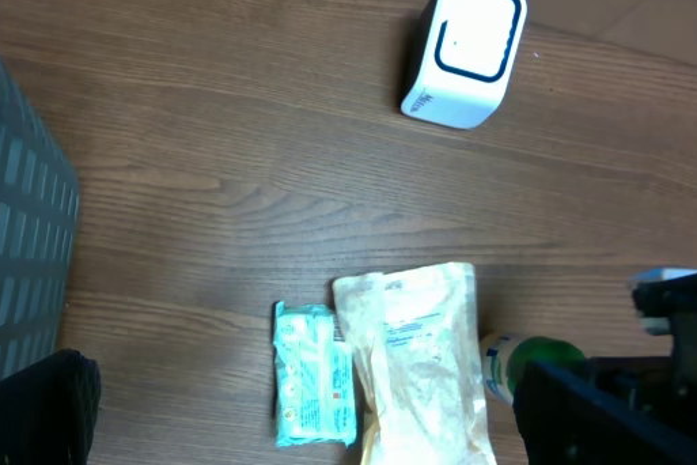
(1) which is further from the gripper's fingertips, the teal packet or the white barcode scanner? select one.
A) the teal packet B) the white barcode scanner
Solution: B
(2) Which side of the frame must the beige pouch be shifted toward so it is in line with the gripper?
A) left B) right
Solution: A
